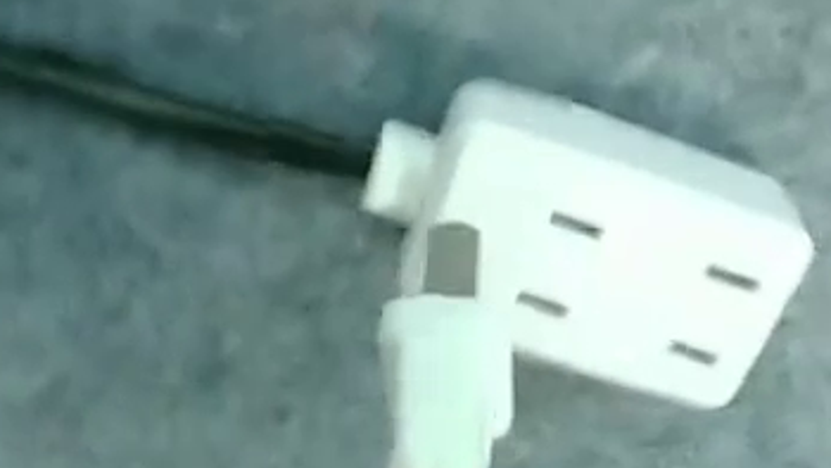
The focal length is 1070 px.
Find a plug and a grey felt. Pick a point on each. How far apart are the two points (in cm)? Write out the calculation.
Plug: at (646, 274), depth ≈ 13.7 cm
Grey felt: at (60, 421), depth ≈ 15.7 cm
Gap across the image ≈ 8.6 cm
Depth gap = 15.7 - 13.7 = 2.0 cm
Straight-line distance = sqrt(gap across the image^2 + depth gap^2) = sqrt(8.6^2 + 2.0^2) = 8.8 cm
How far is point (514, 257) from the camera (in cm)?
13.5
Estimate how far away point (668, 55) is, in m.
0.139
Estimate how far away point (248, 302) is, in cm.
15.1
